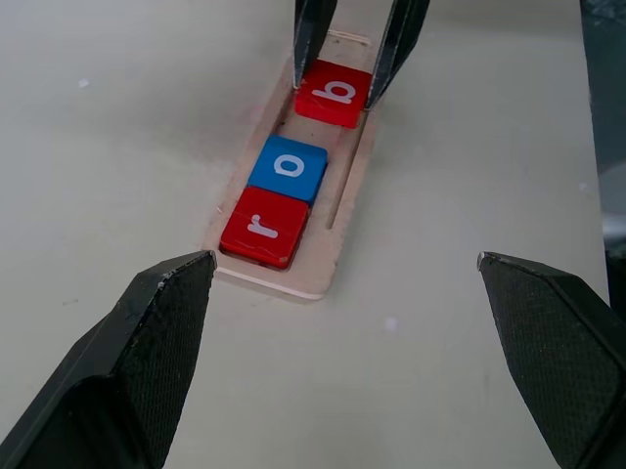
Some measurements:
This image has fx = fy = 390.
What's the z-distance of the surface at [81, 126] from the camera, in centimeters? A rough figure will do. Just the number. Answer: 20
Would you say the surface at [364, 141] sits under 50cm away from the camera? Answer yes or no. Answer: Yes
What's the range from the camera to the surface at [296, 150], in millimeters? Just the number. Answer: 186
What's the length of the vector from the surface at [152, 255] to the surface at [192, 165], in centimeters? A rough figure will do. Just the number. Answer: 5
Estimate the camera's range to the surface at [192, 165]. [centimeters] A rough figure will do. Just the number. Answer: 19
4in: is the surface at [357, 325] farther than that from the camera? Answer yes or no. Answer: Yes
